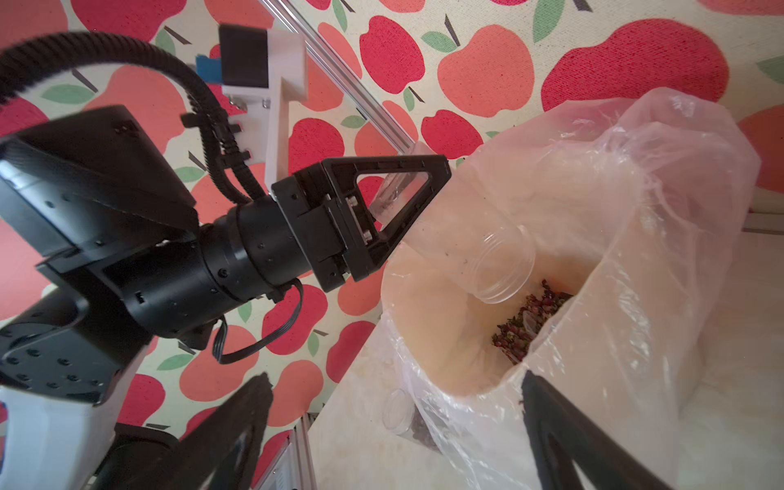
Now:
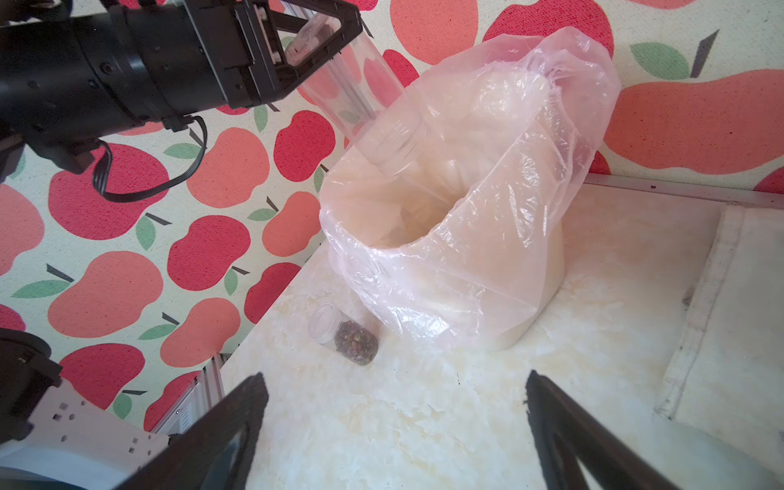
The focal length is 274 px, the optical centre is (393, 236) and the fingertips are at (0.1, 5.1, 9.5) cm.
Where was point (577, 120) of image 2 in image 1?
[694, 209]
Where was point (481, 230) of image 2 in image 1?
[570, 385]
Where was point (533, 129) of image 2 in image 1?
[627, 241]
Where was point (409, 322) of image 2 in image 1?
[487, 481]
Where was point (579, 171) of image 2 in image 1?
[709, 280]
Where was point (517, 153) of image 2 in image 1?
[610, 278]
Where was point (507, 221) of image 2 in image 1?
[608, 370]
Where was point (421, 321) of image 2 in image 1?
[503, 484]
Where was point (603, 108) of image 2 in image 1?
[733, 190]
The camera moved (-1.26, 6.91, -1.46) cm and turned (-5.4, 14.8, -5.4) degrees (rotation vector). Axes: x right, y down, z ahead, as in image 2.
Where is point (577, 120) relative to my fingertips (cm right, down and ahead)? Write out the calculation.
Match in image 1: (694, 209)
Lens distortion: small
Without the rotation = (694, 209) rotated by (5.4, -14.8, 5.4) degrees = (574, 211)
Disparity in y = 211 - 120 = 91 px
Pixels from centre = 211 - 236 = -25 px
Depth = (focal length * move down - pixels from centre * move ahead) / disparity = (274 * 6.91 - (-25) * (-1.46)) / 91 = (1893.34 - 36.5) / 91 = 1856.84 / 91 = 20.4 cm
Right of the camera ~ 13.7 cm
Down from the camera ~ -8.0 cm
Offset = (right, down, depth) - fingertips = (13.7, -8.0, 20.4) - (0.1, 5.1, 9.5) = (13.6, -13.1, 10.9) cm
Is that point where the fingertips would close? no
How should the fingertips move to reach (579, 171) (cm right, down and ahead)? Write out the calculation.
Match in image 1: (709, 280)
Lens distortion: small
Without the rotation = (709, 280) rotated by (5.4, -14.8, 5.4) degrees = (574, 268)
Disparity in y = 268 - 171 = 97 px
Pixels from centre = 268 - 236 = 32 px
Depth = (focal length * move down - pixels from centre * move ahead) / disparity = (274 * 6.91 - 32 * (-1.46)) / 97 = (1893.34 - (-46.72)) / 97 = 1940.06 / 97 = 20.0 cm
Right of the camera ~ 13.5 cm
Down from the camera ~ -4.4 cm
Offset = (right, down, depth) - fingertips = (13.5, -4.4, 20.0) - (0.1, 5.1, 9.5) = (13.4, -9.5, 10.5) cm
Is that point where the fingertips would close? no
